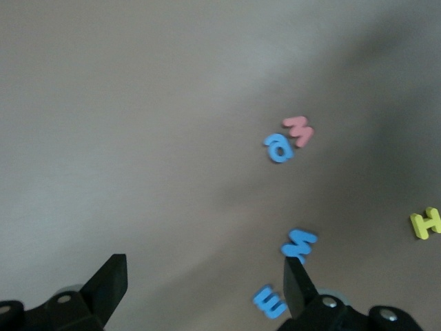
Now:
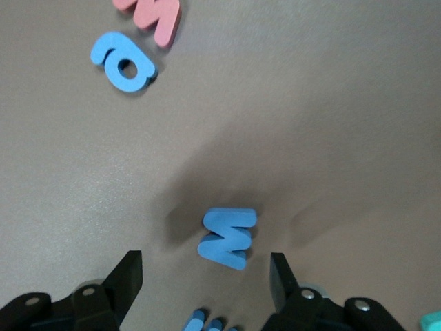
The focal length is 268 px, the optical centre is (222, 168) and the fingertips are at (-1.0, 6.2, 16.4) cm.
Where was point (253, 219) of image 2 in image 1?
[314, 239]
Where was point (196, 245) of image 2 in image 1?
[280, 247]
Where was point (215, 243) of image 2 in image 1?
[291, 247]
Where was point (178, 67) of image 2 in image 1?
[303, 156]
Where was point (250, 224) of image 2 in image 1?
[312, 241]
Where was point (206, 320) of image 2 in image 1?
[271, 291]
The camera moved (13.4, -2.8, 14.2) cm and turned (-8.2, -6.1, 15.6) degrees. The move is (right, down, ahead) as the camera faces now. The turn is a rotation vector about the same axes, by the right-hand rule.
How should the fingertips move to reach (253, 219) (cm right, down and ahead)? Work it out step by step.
Match in image 1: (314, 239)
Lens distortion: small
Without the rotation = (314, 239) rotated by (8.2, 6.1, -15.6) degrees = (356, 170)
Shift in x = 356 − 253 = 103 px
Pixels from centre = 356 − 222 = 134 px
Depth = (focal length × move right − pixels from centre × move ahead) / shift = (268 × 13.4 − 134 × 14.2) / 103 = (3591.2 − 1902.8) / 103 = 1688.4 / 103 = 16.4 cm
Right of the camera = (x − centre x) × depth / focal length = (253 − 222) × 16.4 / 268 = 1.9 cm
Down from the camera = (y − centre y) × depth / focal length = (219 − 168) × 16.4 / 268 = 3.1 cm
Offset = (right, down, depth) − fingertips = (1.9, 3.1, 16.4) − (-1.0, 6.2, 16.4) = (2.9, -3.1, 0.0) cm
If I closed now, would that point be between the fingertips? no
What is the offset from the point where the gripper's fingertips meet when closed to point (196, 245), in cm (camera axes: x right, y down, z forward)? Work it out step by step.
Match in image 1: (280, 247)
Lens distortion: small
Without the rotation = (280, 247) rotated by (8.2, 6.1, -15.6) degrees = (323, 187)
Shift in x = 323 − 196 = 127 px
Pixels from centre = 323 − 222 = 101 px
Depth = (focal length × move right − pixels from centre × move ahead) / shift = (268 × 13.4 − 101 × 14.2) / 127 = (3591.2 − 1434.2) / 127 = 2157 / 127 = 17.0 cm
Right of the camera = (x − centre x) × depth / focal length = (196 − 222) × 17.0 / 268 = -1.6 cm
Down from the camera = (y − centre y) × depth / focal length = (245 − 168) × 17.0 / 268 = 4.9 cm
Offset = (right, down, depth) − fingertips = (-1.6, 4.9, 17.0) − (-1.0, 6.2, 16.4) = (-0.6, -1.3, 0.6) cm
If I closed now, would that point be between the fingertips? maybe
